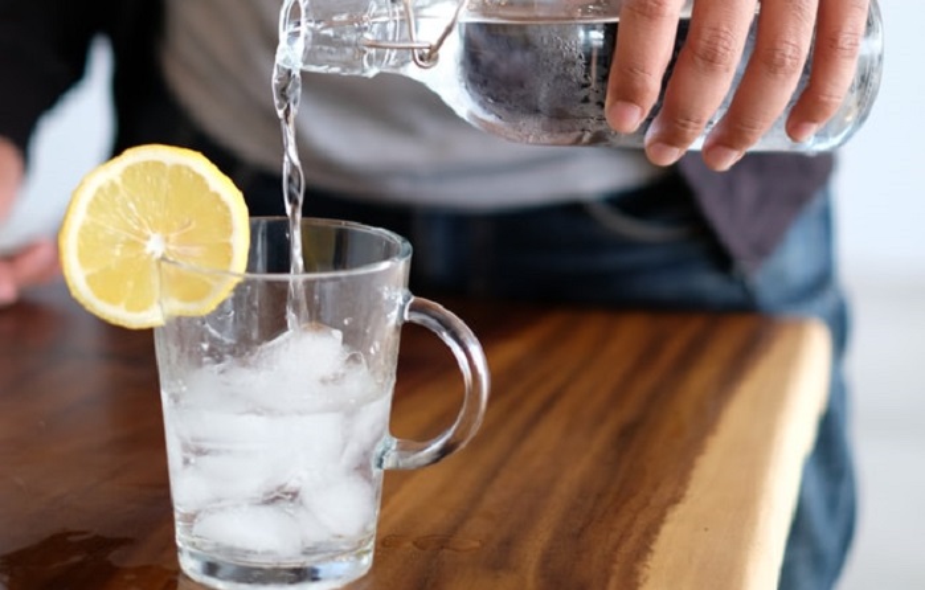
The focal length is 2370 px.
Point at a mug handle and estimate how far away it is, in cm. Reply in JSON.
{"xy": [470, 381], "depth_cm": 76.5}
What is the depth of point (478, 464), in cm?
86.1
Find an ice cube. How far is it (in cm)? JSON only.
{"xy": [252, 529], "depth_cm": 73.8}
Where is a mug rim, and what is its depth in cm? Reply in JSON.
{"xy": [308, 274], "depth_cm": 72.9}
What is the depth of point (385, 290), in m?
0.745
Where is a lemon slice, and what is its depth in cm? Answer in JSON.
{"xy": [151, 234], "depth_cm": 77.6}
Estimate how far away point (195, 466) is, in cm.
74.2
